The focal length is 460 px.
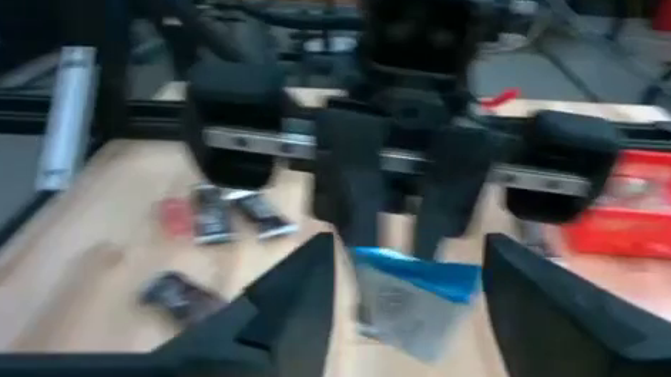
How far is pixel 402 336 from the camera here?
0.414 feet

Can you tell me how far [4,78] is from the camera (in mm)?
3009

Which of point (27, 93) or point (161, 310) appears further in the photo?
point (27, 93)

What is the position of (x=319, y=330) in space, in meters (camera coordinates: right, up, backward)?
(-0.003, -0.027, -0.089)

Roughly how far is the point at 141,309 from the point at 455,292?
11.60 inches

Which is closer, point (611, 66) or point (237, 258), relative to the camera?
point (237, 258)

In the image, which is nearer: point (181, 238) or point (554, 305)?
point (554, 305)

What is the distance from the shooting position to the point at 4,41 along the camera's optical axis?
297.8 cm

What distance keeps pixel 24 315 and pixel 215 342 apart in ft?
1.13

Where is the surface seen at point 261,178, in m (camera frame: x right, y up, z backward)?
(-0.035, 0.005, -0.229)

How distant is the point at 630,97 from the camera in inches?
110.22

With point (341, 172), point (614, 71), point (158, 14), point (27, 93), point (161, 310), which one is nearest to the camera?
point (341, 172)

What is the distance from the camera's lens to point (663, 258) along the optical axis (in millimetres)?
385

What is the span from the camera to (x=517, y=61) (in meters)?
3.37

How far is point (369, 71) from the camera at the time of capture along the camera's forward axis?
0.676 feet

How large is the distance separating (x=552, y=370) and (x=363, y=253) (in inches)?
2.20

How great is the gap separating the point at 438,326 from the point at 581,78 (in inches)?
138.26

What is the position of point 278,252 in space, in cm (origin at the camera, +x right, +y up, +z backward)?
(-4.6, -5.3, -39.5)

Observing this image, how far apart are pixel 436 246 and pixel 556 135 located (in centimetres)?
7.3

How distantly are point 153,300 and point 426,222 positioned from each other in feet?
0.82

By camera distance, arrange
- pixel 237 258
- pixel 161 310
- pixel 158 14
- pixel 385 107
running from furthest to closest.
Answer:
pixel 158 14
pixel 237 258
pixel 161 310
pixel 385 107

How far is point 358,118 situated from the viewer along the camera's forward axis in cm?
18.1

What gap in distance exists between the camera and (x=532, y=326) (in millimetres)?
77
